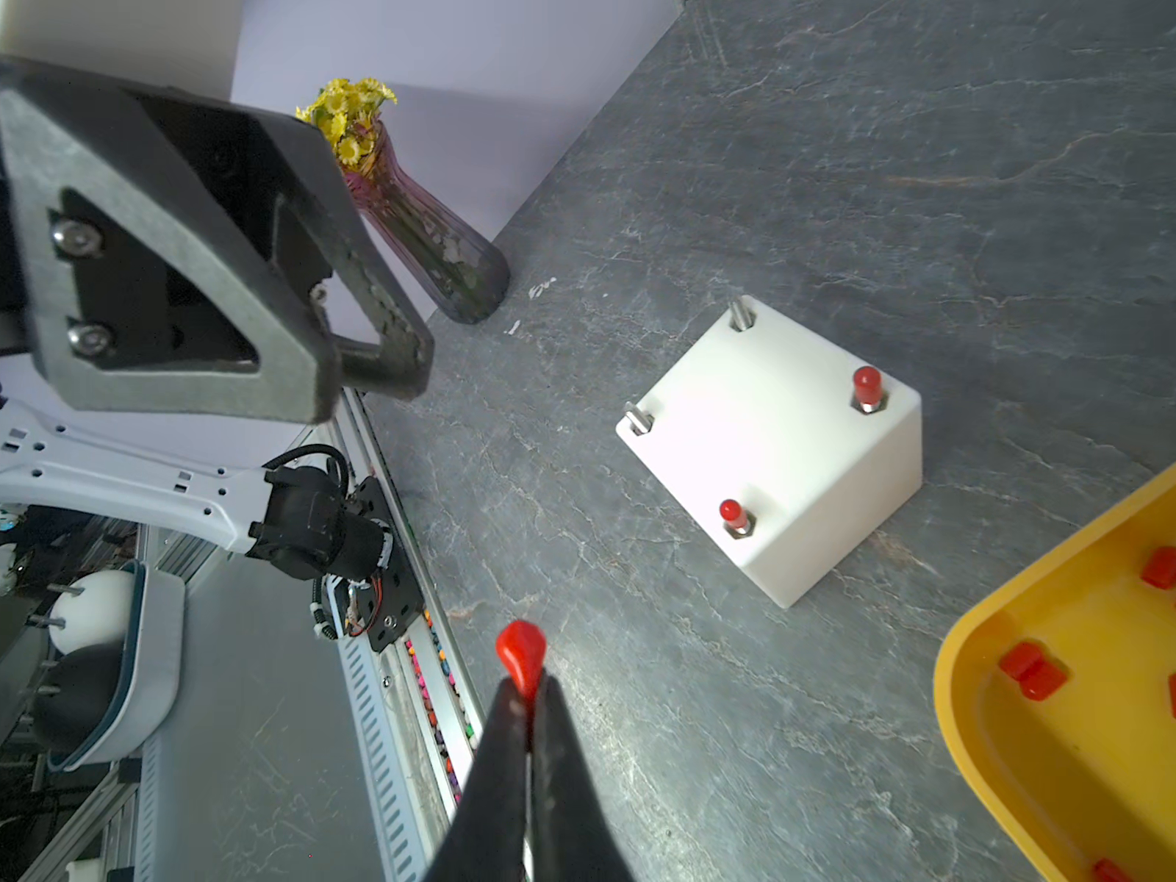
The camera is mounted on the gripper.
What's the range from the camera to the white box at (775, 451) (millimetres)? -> 245 millimetres, roughly.
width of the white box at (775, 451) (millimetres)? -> Roughly 143 millimetres.
